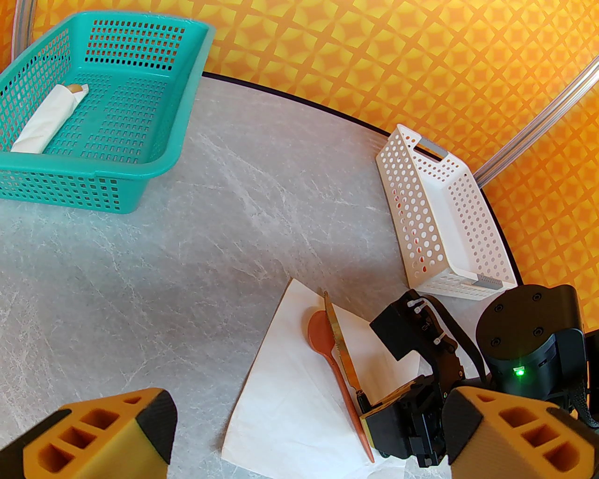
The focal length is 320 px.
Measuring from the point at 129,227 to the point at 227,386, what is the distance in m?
0.18

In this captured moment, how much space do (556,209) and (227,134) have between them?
0.78 meters

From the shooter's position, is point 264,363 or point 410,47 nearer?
point 264,363

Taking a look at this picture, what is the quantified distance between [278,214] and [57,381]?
30.7cm

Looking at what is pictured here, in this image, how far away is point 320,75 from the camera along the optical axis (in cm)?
52.5

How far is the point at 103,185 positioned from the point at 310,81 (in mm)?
452

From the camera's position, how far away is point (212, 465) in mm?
205

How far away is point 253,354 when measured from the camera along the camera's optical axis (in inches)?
10.90

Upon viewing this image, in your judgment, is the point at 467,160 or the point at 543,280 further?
the point at 467,160

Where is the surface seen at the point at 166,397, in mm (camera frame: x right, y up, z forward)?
(-43, -47, 84)

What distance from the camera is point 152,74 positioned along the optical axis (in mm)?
399

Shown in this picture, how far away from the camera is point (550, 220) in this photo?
0.60 m

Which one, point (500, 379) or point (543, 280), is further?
point (543, 280)

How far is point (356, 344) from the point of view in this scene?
33.2 cm

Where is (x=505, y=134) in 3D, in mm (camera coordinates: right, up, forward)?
(556, 315, 673)

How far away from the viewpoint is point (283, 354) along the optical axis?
0.29 m

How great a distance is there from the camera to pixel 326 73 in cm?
52.3

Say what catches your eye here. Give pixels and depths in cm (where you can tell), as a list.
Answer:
- slim white paper tube (47, 118)
- teal basket (182, 116): 24.3 cm
- knife (340, 344): 31.9 cm
- white perforated basket (422, 224): 40.8 cm
- reddish-brown spoon (320, 334): 31.3 cm
- paper napkin (286, 402): 26.5 cm
